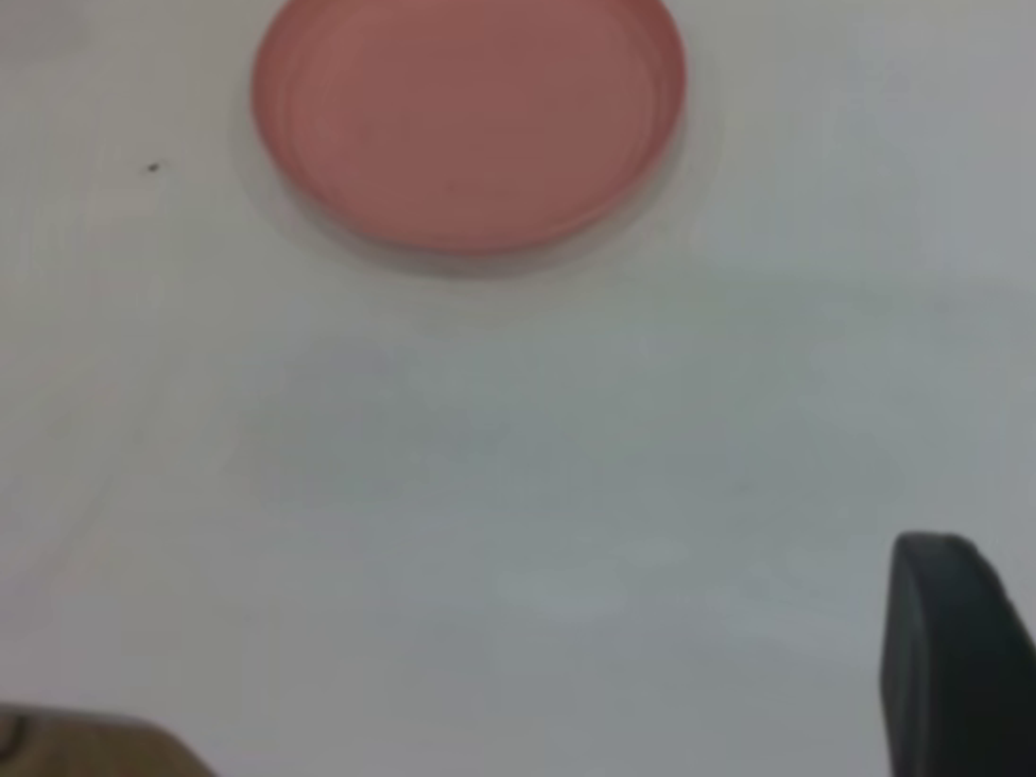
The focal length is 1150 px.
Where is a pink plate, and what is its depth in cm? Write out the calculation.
Position in the image: (471, 84)
Edges: (252, 88), (685, 88)
Size in pixels = 685 - 252 = 433 px
Real size ≈ 20.4 cm
Distance from the camera = focal length * real size / size in pixels = 1150 * 20.4 / 433 = 54.2 cm
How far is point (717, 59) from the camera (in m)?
0.573
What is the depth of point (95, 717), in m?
0.408
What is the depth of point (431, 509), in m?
0.448
